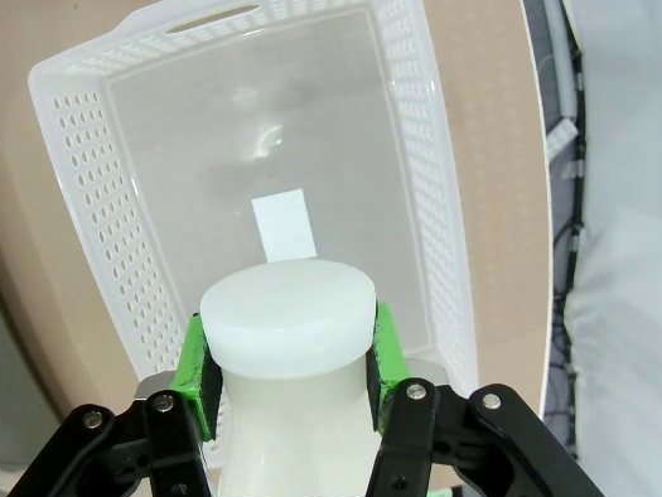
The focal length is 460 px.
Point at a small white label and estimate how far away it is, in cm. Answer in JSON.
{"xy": [281, 216], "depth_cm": 32.0}
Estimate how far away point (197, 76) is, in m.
0.290
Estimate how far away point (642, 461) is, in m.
1.003
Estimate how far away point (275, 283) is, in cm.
14.7
